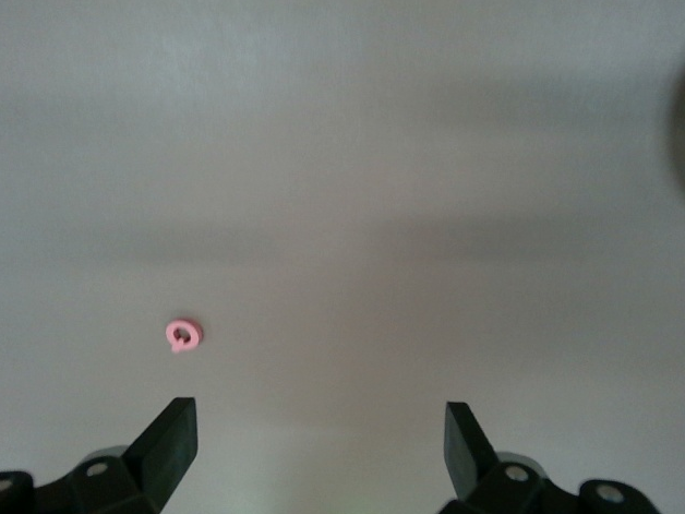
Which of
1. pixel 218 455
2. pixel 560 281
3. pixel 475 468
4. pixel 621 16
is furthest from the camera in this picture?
pixel 218 455

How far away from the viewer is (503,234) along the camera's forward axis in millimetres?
349

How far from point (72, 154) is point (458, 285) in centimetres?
34.6

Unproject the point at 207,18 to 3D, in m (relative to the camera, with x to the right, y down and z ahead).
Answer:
(-0.097, -0.171, 0.304)

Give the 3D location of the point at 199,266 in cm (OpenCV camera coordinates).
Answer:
(-13.0, 0.9, 38.5)

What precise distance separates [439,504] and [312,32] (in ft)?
1.65

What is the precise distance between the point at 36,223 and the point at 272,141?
23.3cm

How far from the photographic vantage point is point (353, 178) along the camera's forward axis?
1.119 feet

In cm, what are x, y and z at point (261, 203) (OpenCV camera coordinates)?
(-6.8, -4.5, 35.6)

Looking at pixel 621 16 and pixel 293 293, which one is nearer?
pixel 621 16

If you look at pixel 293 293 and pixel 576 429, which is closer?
pixel 293 293

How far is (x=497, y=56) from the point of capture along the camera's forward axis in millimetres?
298

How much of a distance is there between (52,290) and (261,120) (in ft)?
0.88

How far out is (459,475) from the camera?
129 millimetres

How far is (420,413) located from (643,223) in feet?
0.87

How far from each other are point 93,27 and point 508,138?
32.0 centimetres

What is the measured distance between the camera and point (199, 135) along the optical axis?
0.34 meters

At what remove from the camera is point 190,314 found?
40.6 centimetres

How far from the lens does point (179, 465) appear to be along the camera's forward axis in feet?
0.44

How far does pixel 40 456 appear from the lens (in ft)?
1.65

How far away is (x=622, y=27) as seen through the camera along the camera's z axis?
0.935 ft

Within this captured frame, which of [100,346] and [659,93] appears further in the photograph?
[100,346]

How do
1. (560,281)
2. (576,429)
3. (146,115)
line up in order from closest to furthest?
1. (146,115)
2. (560,281)
3. (576,429)
